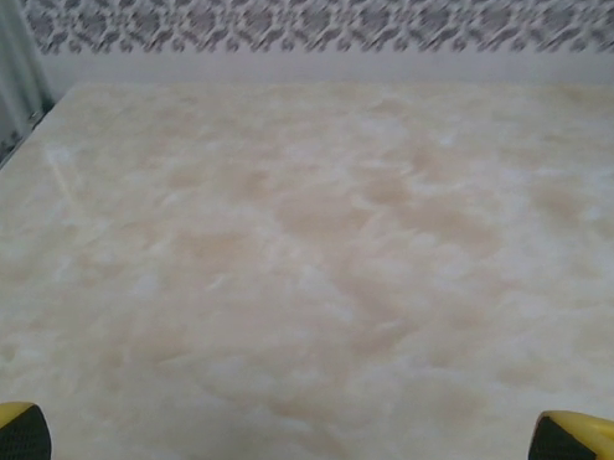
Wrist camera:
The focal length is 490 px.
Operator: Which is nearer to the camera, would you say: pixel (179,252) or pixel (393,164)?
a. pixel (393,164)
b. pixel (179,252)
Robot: b
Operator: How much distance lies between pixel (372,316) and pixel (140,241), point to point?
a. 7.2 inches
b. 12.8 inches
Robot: a
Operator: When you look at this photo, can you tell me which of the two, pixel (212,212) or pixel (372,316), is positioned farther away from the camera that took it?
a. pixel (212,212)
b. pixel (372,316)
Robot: a
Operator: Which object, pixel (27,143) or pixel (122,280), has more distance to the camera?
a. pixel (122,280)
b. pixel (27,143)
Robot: b
